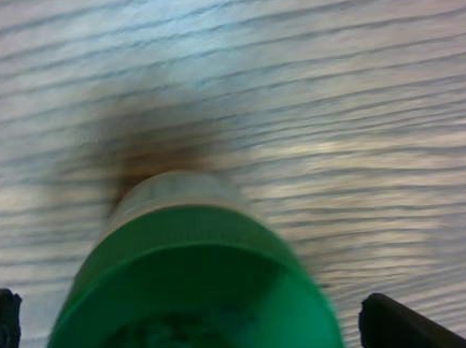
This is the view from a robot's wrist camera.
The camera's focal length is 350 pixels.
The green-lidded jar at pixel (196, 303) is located 1.1 in from the end effector's fingertips.
